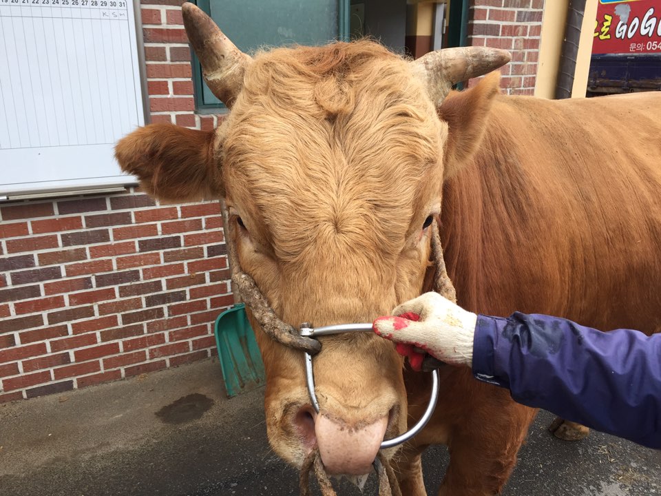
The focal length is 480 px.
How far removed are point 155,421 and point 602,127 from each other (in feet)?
11.5

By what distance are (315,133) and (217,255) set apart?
2.69m

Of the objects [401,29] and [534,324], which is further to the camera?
[401,29]

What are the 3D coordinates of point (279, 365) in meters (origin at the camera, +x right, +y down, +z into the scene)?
(-0.16, 0.37, 1.53)

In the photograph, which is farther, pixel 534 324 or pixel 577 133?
pixel 577 133

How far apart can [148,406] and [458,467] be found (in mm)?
2386

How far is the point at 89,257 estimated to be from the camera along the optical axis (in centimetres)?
357

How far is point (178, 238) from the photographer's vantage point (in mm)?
3828

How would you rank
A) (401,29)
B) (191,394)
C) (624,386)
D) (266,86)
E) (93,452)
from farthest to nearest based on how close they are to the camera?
1. (401,29)
2. (191,394)
3. (93,452)
4. (266,86)
5. (624,386)

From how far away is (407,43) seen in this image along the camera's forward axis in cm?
710

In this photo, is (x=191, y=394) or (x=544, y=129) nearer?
(x=544, y=129)

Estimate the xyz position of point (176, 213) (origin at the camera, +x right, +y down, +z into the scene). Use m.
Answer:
(-1.20, -0.27, 3.77)

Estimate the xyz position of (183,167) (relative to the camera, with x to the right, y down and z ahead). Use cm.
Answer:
(-61, -33, 200)

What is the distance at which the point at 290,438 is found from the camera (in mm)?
1410

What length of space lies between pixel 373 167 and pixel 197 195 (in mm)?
941

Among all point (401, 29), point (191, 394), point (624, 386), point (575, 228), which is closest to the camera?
point (624, 386)

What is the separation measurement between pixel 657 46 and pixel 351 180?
1377 centimetres

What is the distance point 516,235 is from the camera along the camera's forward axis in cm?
219

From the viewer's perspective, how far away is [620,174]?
2574mm

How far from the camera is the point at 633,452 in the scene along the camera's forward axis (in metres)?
3.42

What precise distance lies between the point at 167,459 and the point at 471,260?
239 centimetres

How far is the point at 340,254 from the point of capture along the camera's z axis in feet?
4.53

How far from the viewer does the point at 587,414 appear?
136 centimetres
